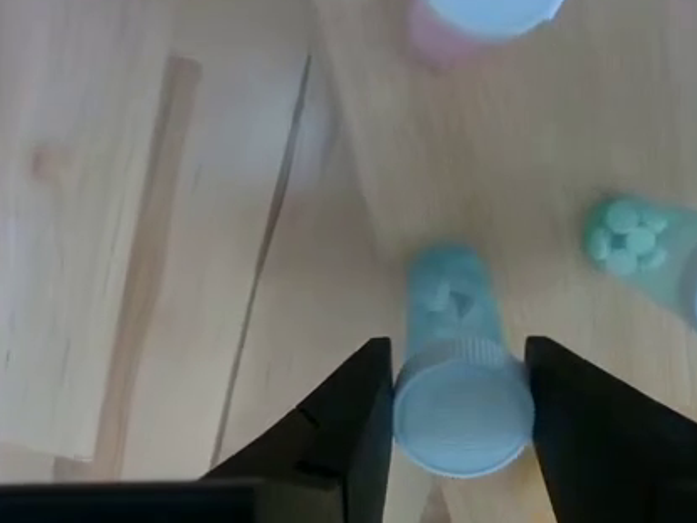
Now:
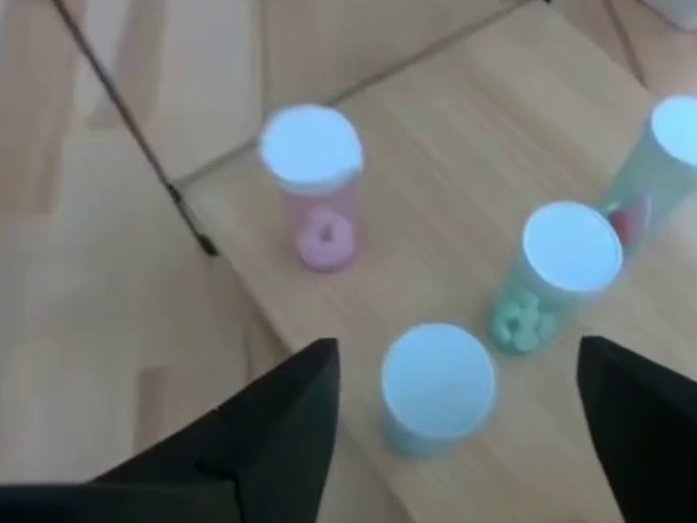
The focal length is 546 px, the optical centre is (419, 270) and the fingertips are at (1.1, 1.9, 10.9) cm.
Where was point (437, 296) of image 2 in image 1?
[552, 153]
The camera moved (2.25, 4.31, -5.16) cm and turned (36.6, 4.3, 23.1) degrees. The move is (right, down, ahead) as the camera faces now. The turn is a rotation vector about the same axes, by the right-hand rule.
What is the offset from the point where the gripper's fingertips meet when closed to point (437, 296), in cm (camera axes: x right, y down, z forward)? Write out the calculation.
Match in image 1: (552, 153)
Lens distortion: small
Without the rotation = (552, 153) rotated by (-36.6, -4.3, -23.1) degrees = (529, 469)
Shift in y = 469 − 296 = 173 px
Pixels from centre = 469 − 270 = 199 px
Depth = (focal length × move down − pixels from centre × move ahead) ÷ shift = (546 × 4.31 − 199 × (-5.16)) ÷ 173 = (2353.26 − (-1026.84)) ÷ 173 = 3380.1 ÷ 173 = 19.5 cm
Right of the camera = (x − centre x) × depth ÷ focal length = (437 − 419) × 19.5 ÷ 546 = 0.6 cm
Down from the camera = (y − centre y) × depth ÷ focal length = (296 − 270) × 19.5 ÷ 546 = 0.9 cm
Offset = (right, down, depth) − fingertips = (0.6, 0.9, 19.5) − (1.1, 1.9, 10.9) = (-0.5, -1.0, 8.6) cm
Would closing now pinch that exact spot? no
